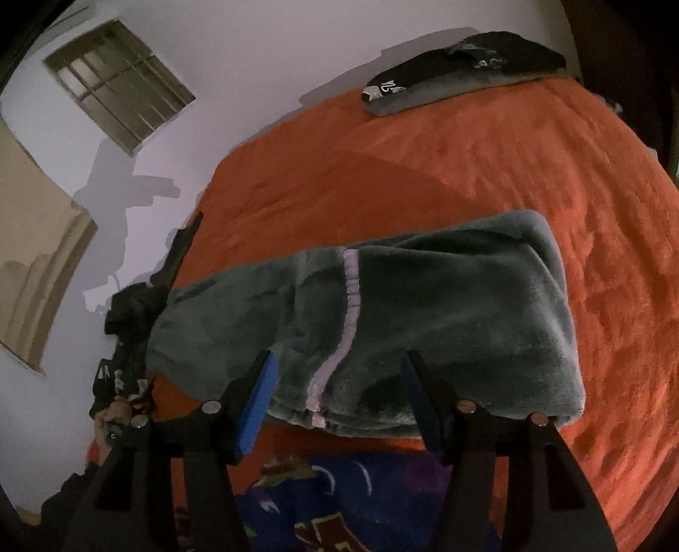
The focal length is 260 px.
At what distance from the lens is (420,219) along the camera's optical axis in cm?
32.5

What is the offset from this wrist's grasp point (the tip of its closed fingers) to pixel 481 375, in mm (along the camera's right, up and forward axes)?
(101, -26, 32)

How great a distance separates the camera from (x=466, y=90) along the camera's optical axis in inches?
17.39

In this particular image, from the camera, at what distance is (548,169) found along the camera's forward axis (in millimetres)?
253

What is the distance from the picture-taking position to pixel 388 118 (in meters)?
0.538

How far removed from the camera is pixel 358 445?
0.217 m

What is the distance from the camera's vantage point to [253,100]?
41.48 inches

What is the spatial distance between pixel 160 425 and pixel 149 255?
3.788 ft

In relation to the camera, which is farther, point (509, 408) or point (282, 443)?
point (282, 443)

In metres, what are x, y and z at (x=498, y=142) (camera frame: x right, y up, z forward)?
(0.258, 0.233, 0.316)

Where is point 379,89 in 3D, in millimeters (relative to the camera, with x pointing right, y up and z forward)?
(105, 509, 528)

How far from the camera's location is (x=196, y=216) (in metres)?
0.957

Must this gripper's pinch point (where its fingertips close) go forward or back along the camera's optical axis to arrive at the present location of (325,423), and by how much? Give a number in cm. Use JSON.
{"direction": "forward", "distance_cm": 8.3}

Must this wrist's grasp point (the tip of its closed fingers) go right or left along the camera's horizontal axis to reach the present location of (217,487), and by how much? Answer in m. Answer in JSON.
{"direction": "left", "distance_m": 0.032}

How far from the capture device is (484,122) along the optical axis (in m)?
0.357

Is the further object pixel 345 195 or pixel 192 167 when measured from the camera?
pixel 192 167

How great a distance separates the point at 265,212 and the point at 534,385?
0.595 metres

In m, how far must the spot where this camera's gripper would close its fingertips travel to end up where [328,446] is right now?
0.161

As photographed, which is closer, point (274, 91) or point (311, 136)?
point (311, 136)

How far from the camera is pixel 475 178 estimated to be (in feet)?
1.023

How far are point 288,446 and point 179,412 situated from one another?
28.4 centimetres

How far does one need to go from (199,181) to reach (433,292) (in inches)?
50.67

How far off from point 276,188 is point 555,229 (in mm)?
598

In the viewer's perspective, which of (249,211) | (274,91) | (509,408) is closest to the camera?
(509,408)

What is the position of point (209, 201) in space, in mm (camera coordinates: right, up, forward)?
(-533, 357, 949)

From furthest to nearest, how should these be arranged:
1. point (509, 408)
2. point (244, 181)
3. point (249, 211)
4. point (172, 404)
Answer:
point (244, 181) → point (249, 211) → point (172, 404) → point (509, 408)

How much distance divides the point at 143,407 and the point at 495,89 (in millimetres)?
1060
